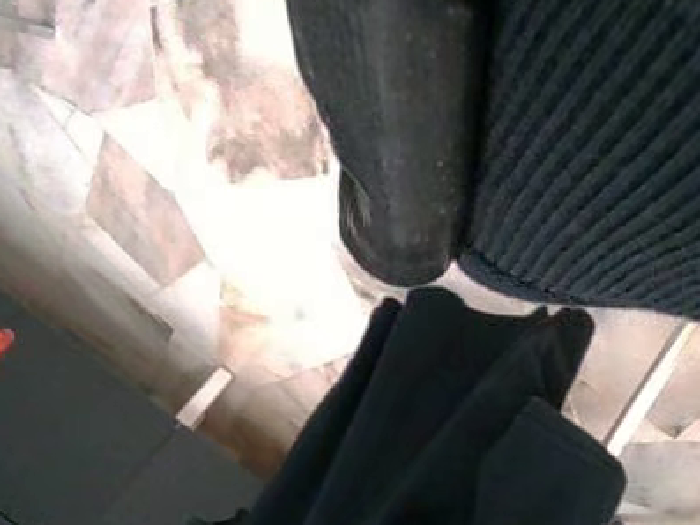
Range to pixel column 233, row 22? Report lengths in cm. 105.4 cm
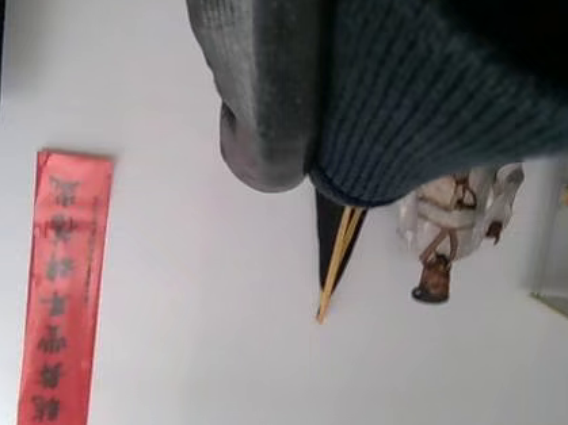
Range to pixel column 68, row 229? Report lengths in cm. 127.9 cm
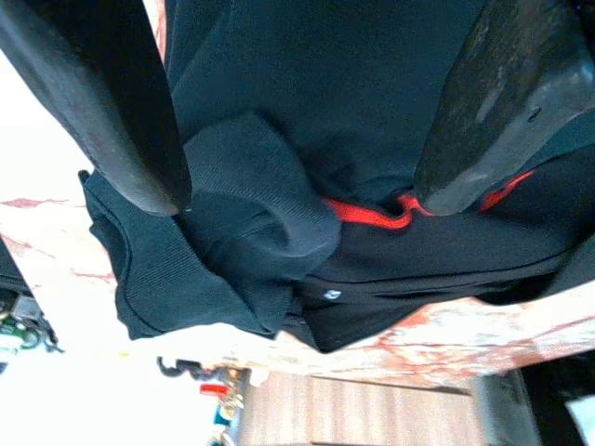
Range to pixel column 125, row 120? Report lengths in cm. 6.2 cm
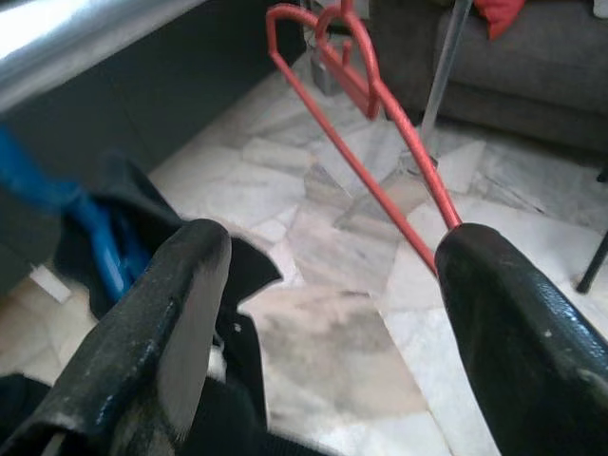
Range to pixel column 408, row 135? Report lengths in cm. 19.9 cm
